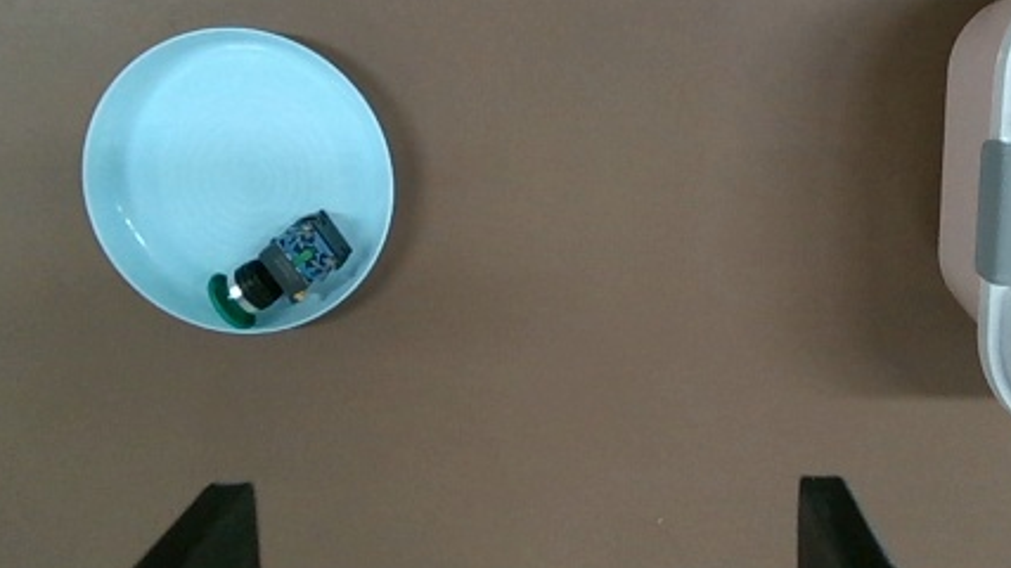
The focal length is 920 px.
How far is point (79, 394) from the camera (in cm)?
58.6
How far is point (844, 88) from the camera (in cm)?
55.0
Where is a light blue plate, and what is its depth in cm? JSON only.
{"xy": [230, 133], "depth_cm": 55.5}
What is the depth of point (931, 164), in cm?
55.6
